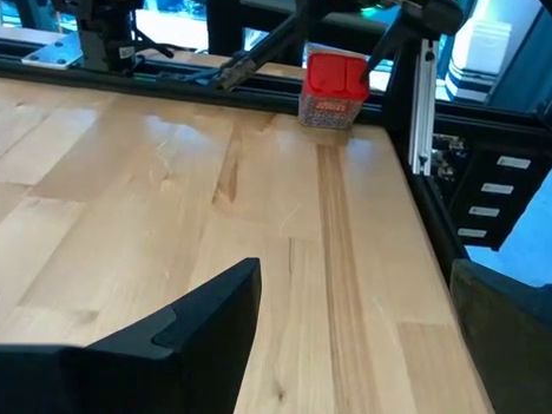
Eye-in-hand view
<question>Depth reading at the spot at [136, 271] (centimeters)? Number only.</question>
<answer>26.7</answer>
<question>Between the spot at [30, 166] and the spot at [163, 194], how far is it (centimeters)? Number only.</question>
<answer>11.8</answer>
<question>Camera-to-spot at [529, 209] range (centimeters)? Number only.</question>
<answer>179.1</answer>
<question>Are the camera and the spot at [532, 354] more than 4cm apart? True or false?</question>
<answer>True.</answer>
